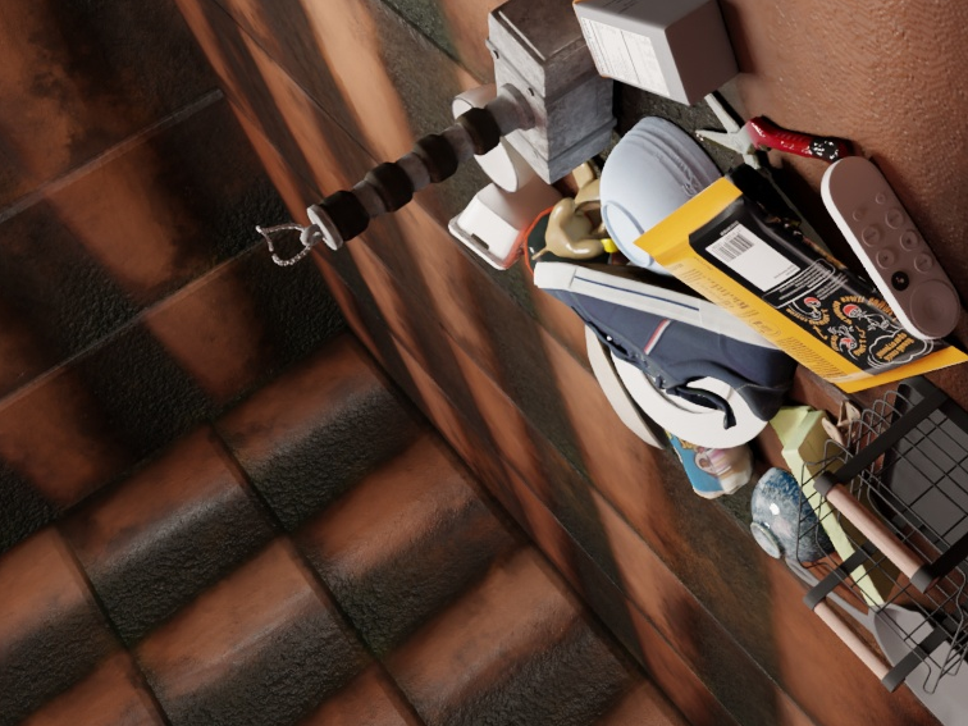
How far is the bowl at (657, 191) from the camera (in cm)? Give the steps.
Edges: (685, 131), (618, 250)
Physical size: about 11.9 cm
Size in the image = sqrt((685 - 618)^2 + (250 - 131)^2) = 137 px
Focal length: about 1170 px
Distance = focal length * physical size / size in the image = 1170 * 11.9 / 137 = 101.6 cm
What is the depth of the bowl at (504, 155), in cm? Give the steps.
Edges: (470, 89), (516, 192)
Physical size: about 11.8 cm
Size in the image = sqrt((516 - 470)^2 + (192 - 89)^2) = 113 px
Distance = focal length * physical size / size in the image = 1170 * 11.8 / 113 = 122.2 cm
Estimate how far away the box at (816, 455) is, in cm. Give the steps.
Edges: (796, 405), (870, 607)
Physical size: about 20.5 cm
Size in the image = sqrt((870 - 796)^2 + (607 - 405)^2) = 215 px
Distance = focal length * physical size / size in the image = 1170 * 20.5 / 215 = 111.6 cm
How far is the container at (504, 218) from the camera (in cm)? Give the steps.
Edges: (539, 177), (480, 259)
Physical size: about 11.1 cm
Size in the image = sqrt((539 - 480)^2 + (259 - 177)^2) = 101 px
Distance = focal length * physical size / size in the image = 1170 * 11.1 / 101 = 128.6 cm
